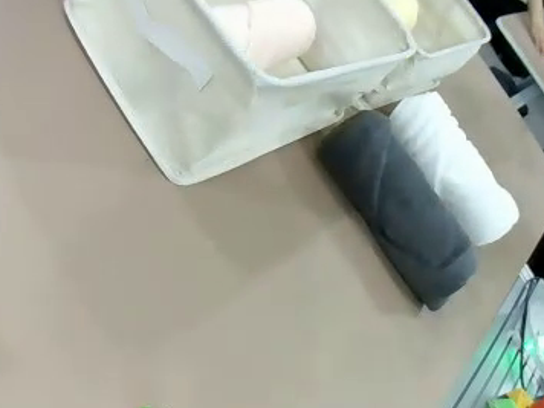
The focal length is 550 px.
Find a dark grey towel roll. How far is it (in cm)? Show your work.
Location: (422, 240)
Edge pixels: (343, 123), (457, 289)
Size in pixels = √((457 − 343)² + (289 − 123)²) = 201 px
Actual size ≈ 20.7 cm
Distance = focal length × actual size ÷ size in pixels = 550 × 20.7 ÷ 201 = 56.6 cm
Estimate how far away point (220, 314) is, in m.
0.426
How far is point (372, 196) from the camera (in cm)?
55.4
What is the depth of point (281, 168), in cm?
54.1
